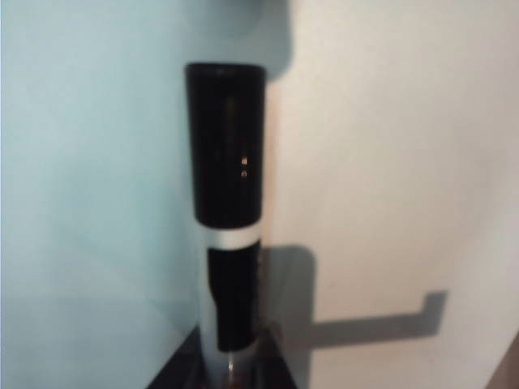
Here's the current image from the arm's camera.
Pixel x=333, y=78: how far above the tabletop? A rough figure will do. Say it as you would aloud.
zero centimetres
